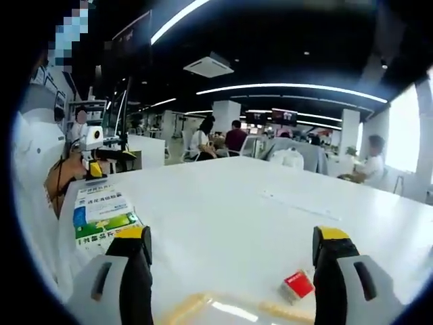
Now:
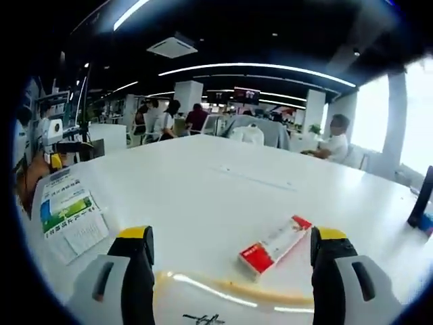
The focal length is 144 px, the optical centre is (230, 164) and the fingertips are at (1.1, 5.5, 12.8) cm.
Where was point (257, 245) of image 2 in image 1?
[300, 273]
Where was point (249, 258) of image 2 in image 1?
[292, 285]
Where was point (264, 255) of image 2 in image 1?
[306, 282]
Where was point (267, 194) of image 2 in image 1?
[308, 222]
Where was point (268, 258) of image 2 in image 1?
[310, 285]
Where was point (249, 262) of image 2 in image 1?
[292, 288]
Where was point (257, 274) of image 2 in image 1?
[297, 298]
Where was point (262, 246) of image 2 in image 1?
[305, 273]
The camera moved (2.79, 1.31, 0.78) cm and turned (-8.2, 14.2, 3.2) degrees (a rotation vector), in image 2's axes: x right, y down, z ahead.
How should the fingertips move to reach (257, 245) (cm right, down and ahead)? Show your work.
Same point in image 1: (300, 273)
Lens distortion: too large to triangulate
Estimated depth ~ 17.3 cm
Right of the camera ~ 3.6 cm
Down from the camera ~ 11.1 cm
Offset = (right, down, depth) - fingertips = (3.6, 11.1, 17.3) - (1.1, 5.5, 12.8) = (2.5, 5.6, 4.5) cm
Would the fingertips close on that exact spot? no
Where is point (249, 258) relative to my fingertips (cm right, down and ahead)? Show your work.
Same point in image 1: (292, 285)
Lens distortion: too large to triangulate
Estimated depth ~ 15.1 cm
Right of the camera ~ 2.4 cm
Down from the camera ~ 11.7 cm
Offset = (right, down, depth) - fingertips = (2.4, 11.7, 15.1) - (1.1, 5.5, 12.8) = (1.3, 6.2, 2.3) cm
Would the fingertips close on that exact spot? no
